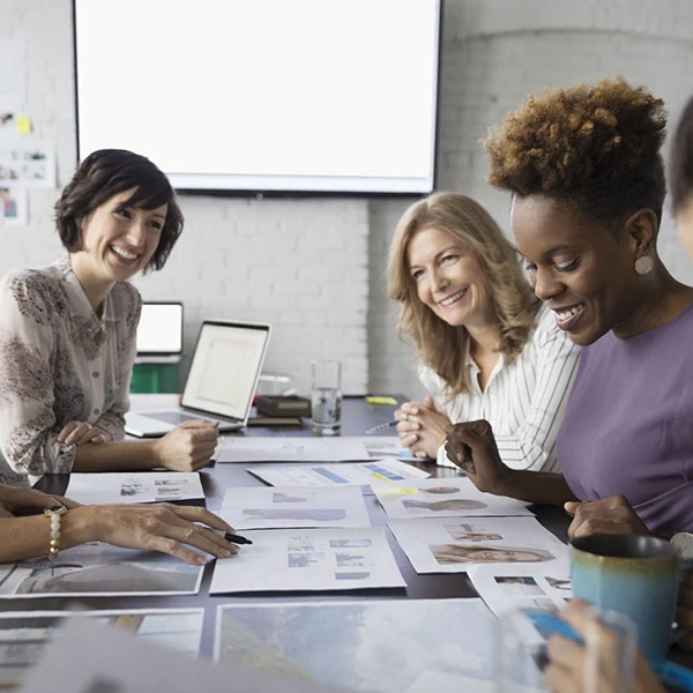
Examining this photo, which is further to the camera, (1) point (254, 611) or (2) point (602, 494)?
(2) point (602, 494)

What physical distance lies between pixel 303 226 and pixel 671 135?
3092mm

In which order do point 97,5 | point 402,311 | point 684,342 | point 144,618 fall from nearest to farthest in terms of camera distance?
point 144,618
point 684,342
point 402,311
point 97,5

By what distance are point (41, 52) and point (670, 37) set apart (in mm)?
3030

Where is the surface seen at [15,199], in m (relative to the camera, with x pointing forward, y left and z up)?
(3.97, 1.52, 0.67)

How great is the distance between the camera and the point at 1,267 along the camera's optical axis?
3988 millimetres

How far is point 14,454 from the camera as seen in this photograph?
1.78 metres

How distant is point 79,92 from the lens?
3.87m

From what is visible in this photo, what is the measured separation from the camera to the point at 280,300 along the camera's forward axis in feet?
13.6

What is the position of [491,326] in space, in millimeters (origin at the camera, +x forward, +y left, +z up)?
(2227, -372, 52)

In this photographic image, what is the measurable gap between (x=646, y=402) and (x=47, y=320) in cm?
128

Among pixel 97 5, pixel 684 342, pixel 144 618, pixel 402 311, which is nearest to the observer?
pixel 144 618

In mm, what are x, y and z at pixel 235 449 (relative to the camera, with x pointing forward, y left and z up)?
(2006, 258, -239)

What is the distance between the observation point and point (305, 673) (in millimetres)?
800

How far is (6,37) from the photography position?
390 centimetres

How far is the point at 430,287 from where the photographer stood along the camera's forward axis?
224cm

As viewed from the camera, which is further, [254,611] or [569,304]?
[569,304]

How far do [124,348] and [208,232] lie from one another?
6.20ft

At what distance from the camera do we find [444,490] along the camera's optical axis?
1591 mm

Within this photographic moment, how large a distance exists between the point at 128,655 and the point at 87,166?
75.5 inches

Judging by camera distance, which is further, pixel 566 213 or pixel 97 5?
pixel 97 5

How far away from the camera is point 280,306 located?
415 centimetres

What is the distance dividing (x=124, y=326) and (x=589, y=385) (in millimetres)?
1270
